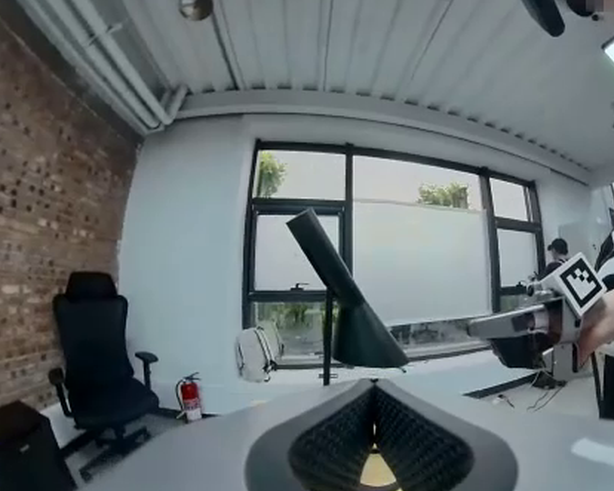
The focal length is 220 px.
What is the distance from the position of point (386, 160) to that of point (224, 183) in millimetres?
1571

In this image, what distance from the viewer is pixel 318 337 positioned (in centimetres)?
199.7

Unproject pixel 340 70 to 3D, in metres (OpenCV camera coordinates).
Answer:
(0.192, -1.484, 1.678)

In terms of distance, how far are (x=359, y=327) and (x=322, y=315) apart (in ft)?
5.817

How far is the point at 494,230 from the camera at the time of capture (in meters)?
1.913

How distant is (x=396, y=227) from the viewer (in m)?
2.061

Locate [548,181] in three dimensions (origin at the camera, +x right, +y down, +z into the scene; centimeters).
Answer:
(296.2, -95.9, 179.3)

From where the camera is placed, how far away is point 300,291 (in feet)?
6.502

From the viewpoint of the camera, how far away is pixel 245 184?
205.3 cm

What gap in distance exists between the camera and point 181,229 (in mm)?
1858

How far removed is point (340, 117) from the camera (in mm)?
2000

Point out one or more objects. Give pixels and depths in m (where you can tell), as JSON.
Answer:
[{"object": "black office chair", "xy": [98, 365]}, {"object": "lamp", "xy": [343, 304], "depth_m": 0.340}]

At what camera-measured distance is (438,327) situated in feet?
6.105

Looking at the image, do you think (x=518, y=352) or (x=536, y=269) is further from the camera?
(x=536, y=269)

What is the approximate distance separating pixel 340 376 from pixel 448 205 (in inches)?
79.63

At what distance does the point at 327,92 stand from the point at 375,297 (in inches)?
76.63

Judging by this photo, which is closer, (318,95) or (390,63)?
(390,63)
